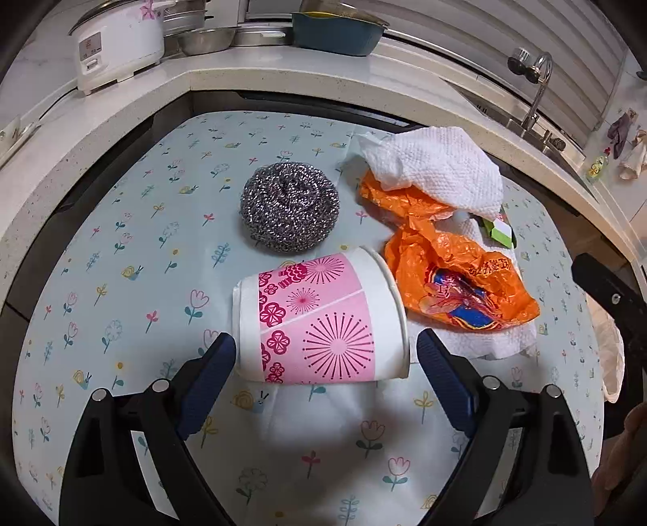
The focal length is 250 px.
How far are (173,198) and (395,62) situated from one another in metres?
0.773

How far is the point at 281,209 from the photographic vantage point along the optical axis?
0.537 feet

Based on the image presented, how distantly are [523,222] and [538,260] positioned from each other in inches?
2.78

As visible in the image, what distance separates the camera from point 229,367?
0.102 m

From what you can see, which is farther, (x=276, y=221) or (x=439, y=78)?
(x=439, y=78)

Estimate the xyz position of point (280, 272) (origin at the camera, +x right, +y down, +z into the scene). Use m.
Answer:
(-0.026, 0.005, 0.143)

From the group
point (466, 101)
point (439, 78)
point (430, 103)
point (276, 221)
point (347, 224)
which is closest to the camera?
point (276, 221)

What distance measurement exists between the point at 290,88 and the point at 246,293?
1.111 ft

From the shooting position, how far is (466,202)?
19.1 centimetres

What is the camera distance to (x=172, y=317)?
0.142m

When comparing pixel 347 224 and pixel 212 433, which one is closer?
pixel 212 433

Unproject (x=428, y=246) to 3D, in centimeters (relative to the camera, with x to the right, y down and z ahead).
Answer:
(7.6, -1.2, 16.9)

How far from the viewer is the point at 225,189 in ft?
0.723

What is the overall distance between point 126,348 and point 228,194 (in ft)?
0.529

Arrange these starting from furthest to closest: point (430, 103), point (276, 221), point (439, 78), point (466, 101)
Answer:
point (439, 78) > point (466, 101) > point (430, 103) > point (276, 221)

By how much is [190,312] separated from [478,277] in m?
0.218

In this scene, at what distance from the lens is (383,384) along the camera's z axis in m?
0.138

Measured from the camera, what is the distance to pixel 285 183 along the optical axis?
0.169 meters

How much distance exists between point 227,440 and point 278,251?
135 millimetres

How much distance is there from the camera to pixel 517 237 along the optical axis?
0.250 meters

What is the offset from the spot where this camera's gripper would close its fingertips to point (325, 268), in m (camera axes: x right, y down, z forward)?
(0.001, -0.032, 0.007)

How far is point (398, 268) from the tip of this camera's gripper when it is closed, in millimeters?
62

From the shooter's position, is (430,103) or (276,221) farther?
(430,103)

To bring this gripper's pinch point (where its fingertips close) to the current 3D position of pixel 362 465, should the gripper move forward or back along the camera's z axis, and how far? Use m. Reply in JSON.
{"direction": "back", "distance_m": 0.024}

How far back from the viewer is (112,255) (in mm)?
160

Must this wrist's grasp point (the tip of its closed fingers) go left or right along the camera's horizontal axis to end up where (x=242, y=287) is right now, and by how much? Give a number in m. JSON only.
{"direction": "left", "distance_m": 0.047}

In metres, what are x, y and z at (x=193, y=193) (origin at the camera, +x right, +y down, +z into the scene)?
(-0.127, -0.067, 0.212)
